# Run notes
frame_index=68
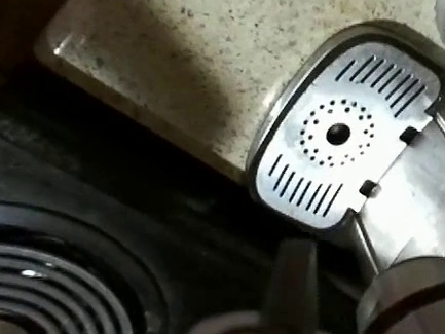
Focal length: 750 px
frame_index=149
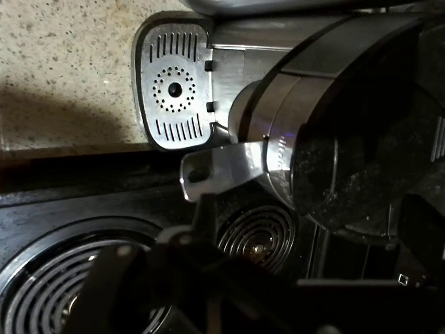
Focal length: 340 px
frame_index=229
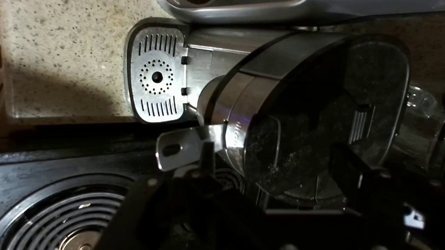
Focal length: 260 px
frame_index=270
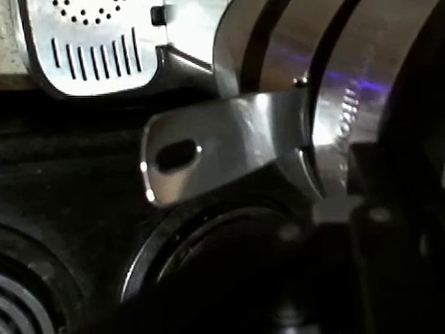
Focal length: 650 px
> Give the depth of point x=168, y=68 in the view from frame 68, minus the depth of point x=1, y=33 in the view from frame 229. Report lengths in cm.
21.9 centimetres
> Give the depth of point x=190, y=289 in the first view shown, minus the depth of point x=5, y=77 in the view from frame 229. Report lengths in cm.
23.4 centimetres
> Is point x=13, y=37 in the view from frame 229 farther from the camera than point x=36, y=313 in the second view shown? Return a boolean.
False
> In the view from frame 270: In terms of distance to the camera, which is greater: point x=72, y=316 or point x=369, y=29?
Point x=72, y=316
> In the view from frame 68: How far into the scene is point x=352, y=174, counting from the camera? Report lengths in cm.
Approximately 57.4 centimetres
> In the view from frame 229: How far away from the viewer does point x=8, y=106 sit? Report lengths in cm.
Approximately 33.7 centimetres
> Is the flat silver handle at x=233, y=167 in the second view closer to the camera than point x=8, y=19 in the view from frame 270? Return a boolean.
True
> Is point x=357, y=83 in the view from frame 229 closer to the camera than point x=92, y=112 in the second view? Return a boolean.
True
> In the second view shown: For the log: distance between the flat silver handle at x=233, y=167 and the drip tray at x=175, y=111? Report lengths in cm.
Approximately 27.8 centimetres
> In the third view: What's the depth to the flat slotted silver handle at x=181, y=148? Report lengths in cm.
Approximately 17.2 centimetres
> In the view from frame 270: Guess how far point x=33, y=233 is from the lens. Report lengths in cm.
Approximately 43.0 centimetres
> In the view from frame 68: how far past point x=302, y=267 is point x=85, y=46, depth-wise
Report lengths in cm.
Approximately 37.5 centimetres
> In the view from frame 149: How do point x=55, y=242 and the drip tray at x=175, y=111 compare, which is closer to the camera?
Point x=55, y=242
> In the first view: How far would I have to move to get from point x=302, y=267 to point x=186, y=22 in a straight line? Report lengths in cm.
Approximately 39.3 centimetres
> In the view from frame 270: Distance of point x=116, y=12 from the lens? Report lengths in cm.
Approximately 44.6 centimetres
